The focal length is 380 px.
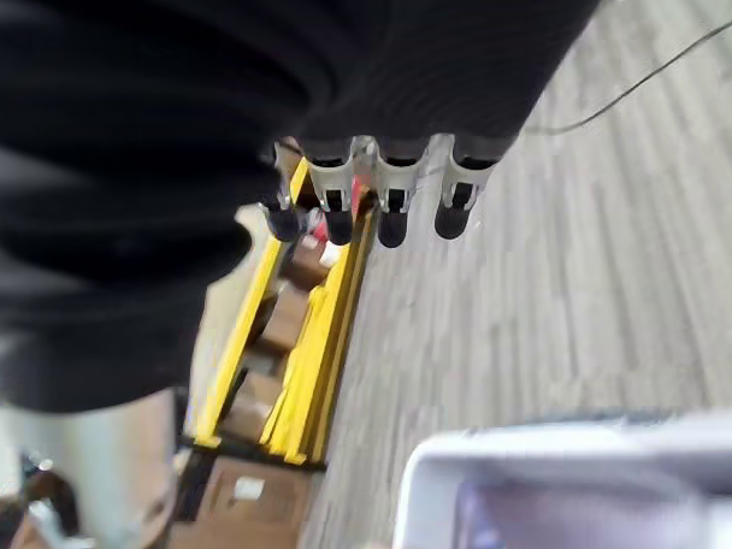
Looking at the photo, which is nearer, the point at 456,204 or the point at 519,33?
the point at 519,33

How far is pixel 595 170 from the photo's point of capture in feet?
2.939

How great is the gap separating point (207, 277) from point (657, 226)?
877 millimetres

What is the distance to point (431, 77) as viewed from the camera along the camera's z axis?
72mm

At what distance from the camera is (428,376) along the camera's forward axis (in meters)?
1.128

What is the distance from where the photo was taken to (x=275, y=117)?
0.064 m

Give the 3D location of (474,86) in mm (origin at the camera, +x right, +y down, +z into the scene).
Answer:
(21, -36, 75)

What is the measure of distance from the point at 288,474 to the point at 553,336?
1.191 m

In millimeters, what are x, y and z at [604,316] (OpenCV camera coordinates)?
(466, 82, 758)

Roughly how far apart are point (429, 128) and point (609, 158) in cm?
97.4

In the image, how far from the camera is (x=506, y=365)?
0.913 m

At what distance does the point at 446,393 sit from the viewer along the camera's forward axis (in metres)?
1.042

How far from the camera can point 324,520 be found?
135.4 cm

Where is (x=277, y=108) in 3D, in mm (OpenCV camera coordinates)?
(-15, -27, 63)

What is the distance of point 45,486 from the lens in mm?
161

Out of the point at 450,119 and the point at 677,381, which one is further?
the point at 677,381

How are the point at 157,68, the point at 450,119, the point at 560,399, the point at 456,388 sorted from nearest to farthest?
1. the point at 157,68
2. the point at 450,119
3. the point at 560,399
4. the point at 456,388

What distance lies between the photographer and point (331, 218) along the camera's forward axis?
7.25 inches

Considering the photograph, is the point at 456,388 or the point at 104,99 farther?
the point at 456,388

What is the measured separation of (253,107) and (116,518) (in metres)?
0.210

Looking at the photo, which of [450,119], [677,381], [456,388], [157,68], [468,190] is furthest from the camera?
[456,388]

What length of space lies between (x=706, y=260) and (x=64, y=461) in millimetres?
842

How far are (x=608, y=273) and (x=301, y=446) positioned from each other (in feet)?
4.293
